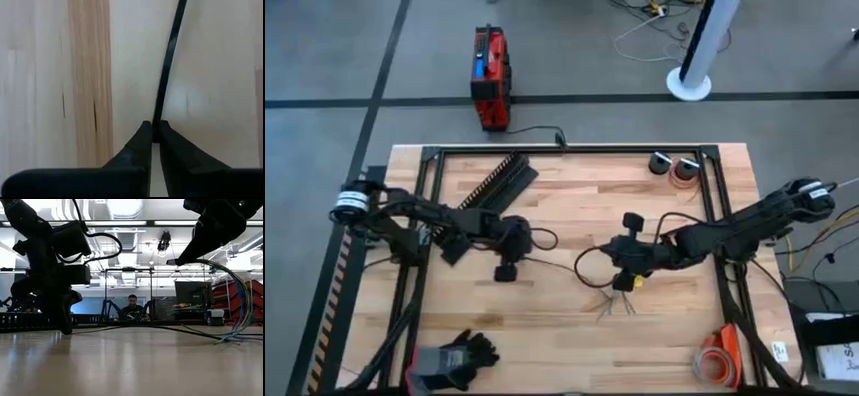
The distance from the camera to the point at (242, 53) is eleven centimetres.
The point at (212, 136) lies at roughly eleven centimetres from the camera.
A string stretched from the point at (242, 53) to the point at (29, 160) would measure fifteen centimetres.
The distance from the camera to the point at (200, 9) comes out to eleven centimetres.
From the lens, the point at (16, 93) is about eleven centimetres away.
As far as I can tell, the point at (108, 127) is eleven centimetres from the camera.
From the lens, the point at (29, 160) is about eleven centimetres away.
